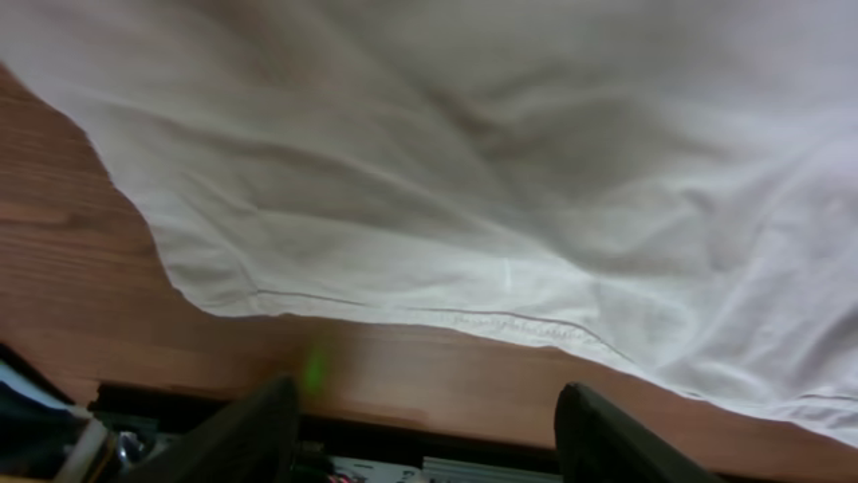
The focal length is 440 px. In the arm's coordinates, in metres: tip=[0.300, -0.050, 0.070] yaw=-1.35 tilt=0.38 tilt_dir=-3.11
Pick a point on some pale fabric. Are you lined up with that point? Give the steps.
Pale fabric: at (526, 172)
Spot straight below the gripper: (446, 169)
Gap right in the picture ~ 0.027 m
Gap up in the picture ~ 0.000 m
Picture right, in the arm's axes = (cos(yaw), sin(yaw)) = (cos(-1.35), sin(-1.35)) = (0.219, -0.976)
Picture up, in the arm's axes = (-sin(yaw), cos(yaw)) = (0.976, 0.219)
Move = gap right * picture right + gap up * picture up = 0.027 * (0.219, -0.976) + 0.000 * (0.976, 0.219) = (0.006, -0.026) m
Goal = tip + move = (0.300, -0.050) + (0.006, -0.026) = (0.306, -0.076) m
Distance to move = sqrt(0.006**2 + (-0.026)**2) = 0.027 m
Lined up (within 0.02 m)? 0.027 >= 0.02, so no
